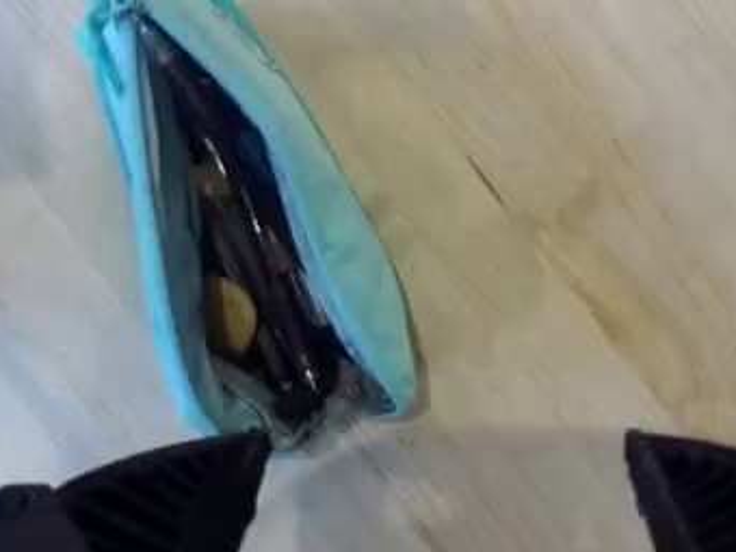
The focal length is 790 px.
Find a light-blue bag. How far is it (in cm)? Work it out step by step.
Pixel: (356, 291)
Edge pixels: (138, 236), (348, 185)
Span in the image = √((348 - 138)² + (236 - 185)²) = 216 px
Real span ≈ 8.6 cm
Distance = focal length × real span / span in the image = 790 × 8.6 / 216 = 31.5 cm
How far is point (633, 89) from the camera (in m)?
0.408
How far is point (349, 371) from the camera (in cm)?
38.2
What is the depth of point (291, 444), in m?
0.344
